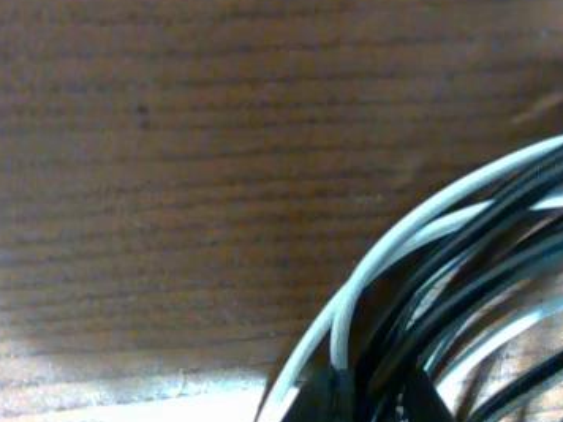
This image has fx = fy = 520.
Point x=219, y=419 is less than 20 centimetres from camera, true? True or false? True
How distant is point x=506, y=351 from point x=551, y=133 in centimetres? Number only. 4.5
What is the distance between the camera and point x=51, y=403 in centimetres? Number only. 10.1
Give the depth of point x=506, y=351 relative to the camera. I need it in centimetres. Number only. 9.8
For this image, determine the depth of point x=551, y=133. I need it in centimetres. Number only. 8.4
Calculate the distance from point x=51, y=403 to point x=465, y=315. I need it in centimetres. Number only. 7.7
